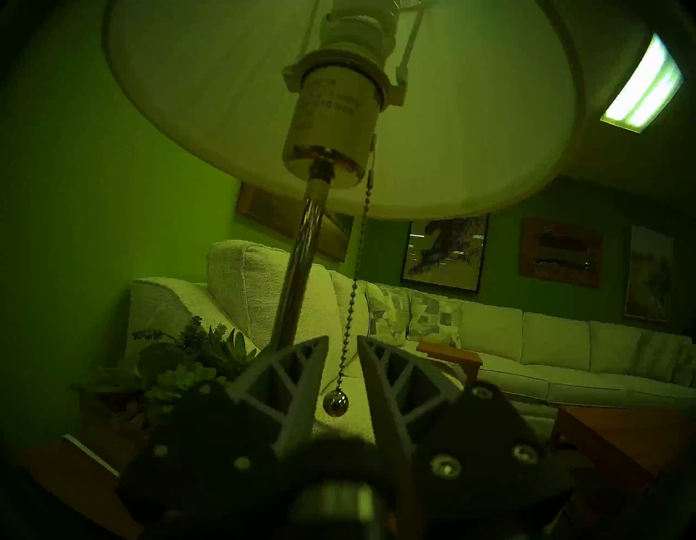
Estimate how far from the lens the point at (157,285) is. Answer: 0.543 metres
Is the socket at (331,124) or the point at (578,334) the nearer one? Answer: the socket at (331,124)
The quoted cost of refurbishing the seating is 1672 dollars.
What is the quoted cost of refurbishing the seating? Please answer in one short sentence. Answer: The quoted cost is 1672 dollars.
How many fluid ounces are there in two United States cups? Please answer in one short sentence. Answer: There are 16 fluid ounces in two United States cups.
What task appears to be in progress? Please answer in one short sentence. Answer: The gripper appears to be reaching for the pull chain of a lamp.
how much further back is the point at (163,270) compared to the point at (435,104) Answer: 0.533 metres
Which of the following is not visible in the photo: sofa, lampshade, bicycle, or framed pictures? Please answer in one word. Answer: Bicycle
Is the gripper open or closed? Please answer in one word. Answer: Open
